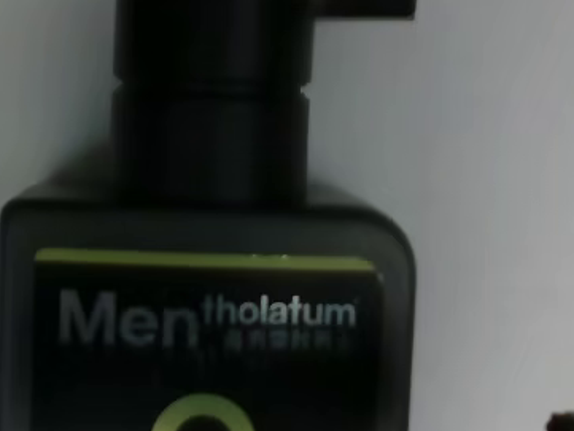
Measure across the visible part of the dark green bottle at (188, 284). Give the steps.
True size ≈ 6.0 cm
Endpoints: (0, 280), (413, 289)
Size in the image = √((413 - 0)² + (289 - 280)²) = 413 px
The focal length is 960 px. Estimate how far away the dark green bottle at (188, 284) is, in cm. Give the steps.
Depth = focal length × true size / size in the image = 960 × 6.0 / 413 = 13.9 cm
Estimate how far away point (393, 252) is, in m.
0.140
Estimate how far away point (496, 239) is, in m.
0.179
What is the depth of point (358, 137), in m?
0.176
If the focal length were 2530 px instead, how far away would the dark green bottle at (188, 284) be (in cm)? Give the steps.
Depth = focal length × true size / size in the image = 2530 × 6.0 / 413 = 36.8 cm
